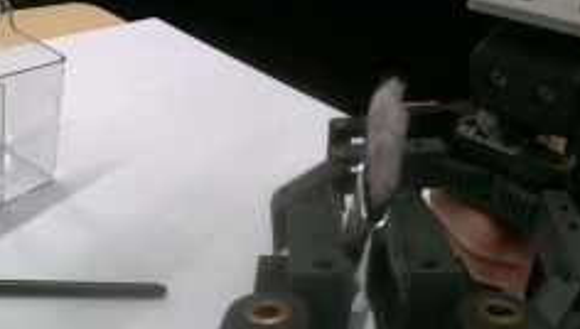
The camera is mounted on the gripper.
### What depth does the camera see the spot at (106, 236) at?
Around 12.4 in.

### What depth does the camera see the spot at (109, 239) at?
Around 12.4 in.

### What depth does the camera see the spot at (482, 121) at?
Around 8.7 in.

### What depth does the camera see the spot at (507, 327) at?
Around 2.6 in.

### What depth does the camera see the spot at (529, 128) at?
Around 8.3 in.

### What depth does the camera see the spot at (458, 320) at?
Around 2.7 in.

